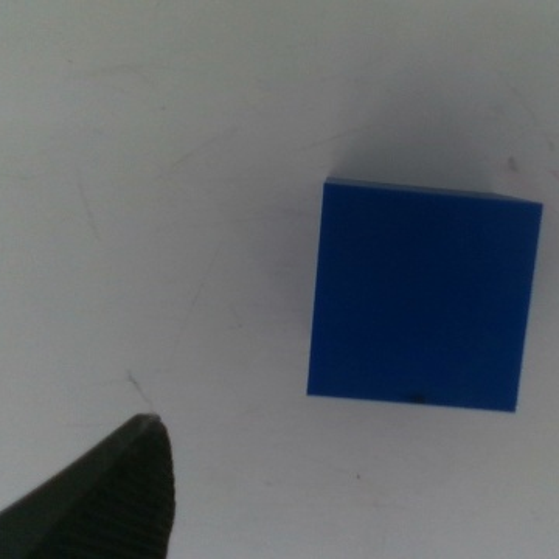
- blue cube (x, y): x=424, y=295
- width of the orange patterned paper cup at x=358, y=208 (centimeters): Orange patterned paper cup not visible
